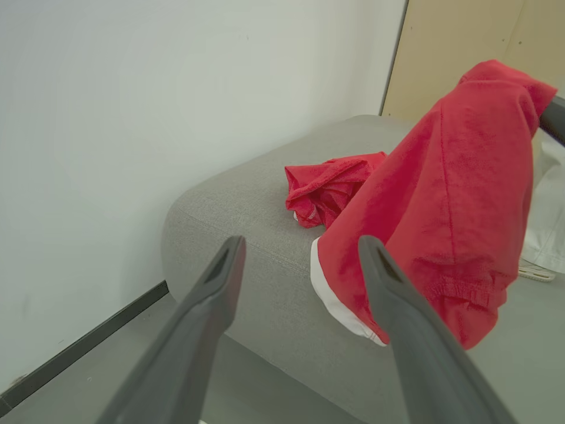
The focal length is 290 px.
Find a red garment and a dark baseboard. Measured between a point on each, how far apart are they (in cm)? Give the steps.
Red garment: pixel (442, 201), depth ≈ 21.5 cm
Dark baseboard: pixel (39, 377), depth ≈ 50.2 cm
Difference in the image plane ≈ 68.8 cm
Depth difference = 50.2 - 21.5 = 28.7 cm
Straight-line distance = √(difference in the image plane² + depth difference²) = √(68.8² + 28.7²) = 74.5 cm
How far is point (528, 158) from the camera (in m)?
0.193
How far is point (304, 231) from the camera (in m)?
0.455
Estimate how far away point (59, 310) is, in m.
0.511
